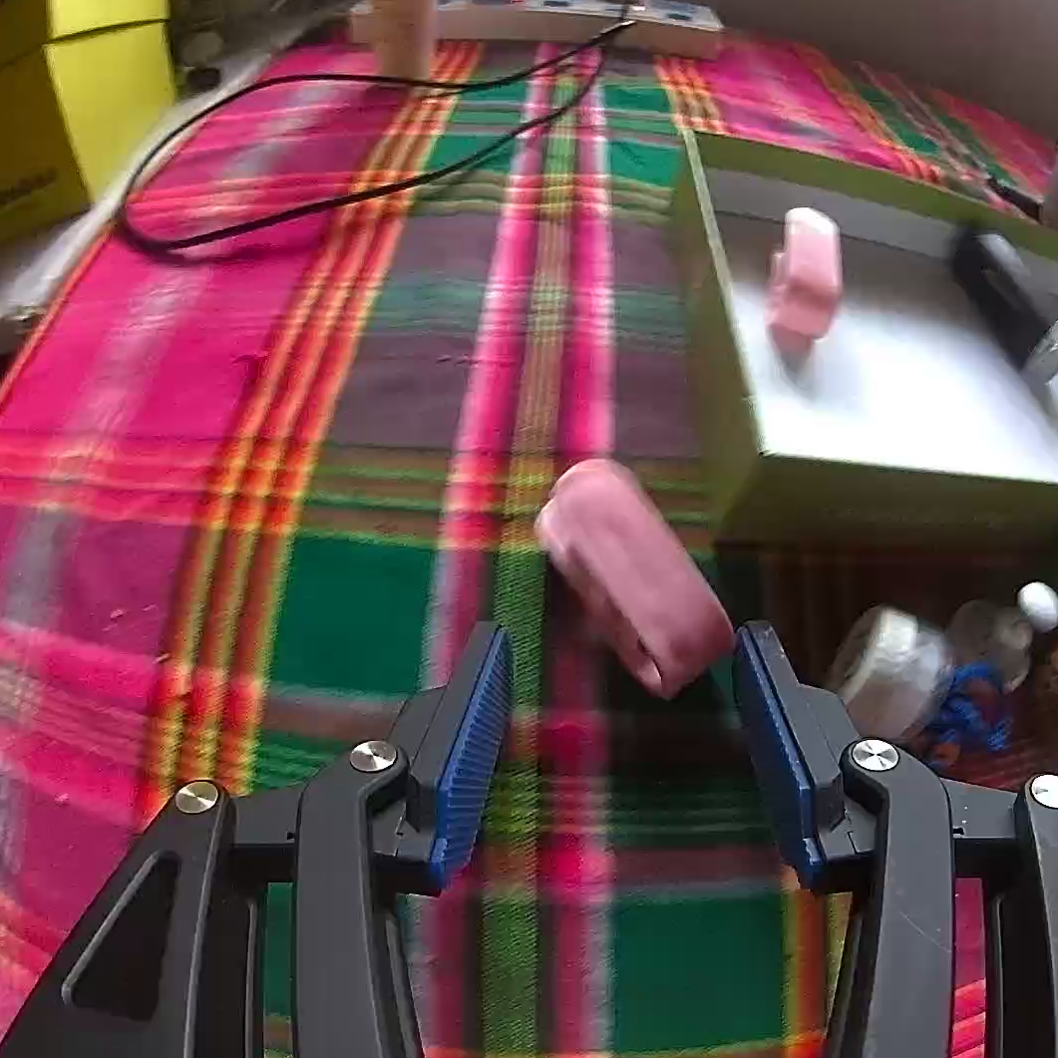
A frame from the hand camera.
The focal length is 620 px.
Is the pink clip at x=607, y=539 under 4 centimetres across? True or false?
True.
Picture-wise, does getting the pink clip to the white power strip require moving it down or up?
Up.
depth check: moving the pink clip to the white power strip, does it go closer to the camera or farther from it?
Farther.
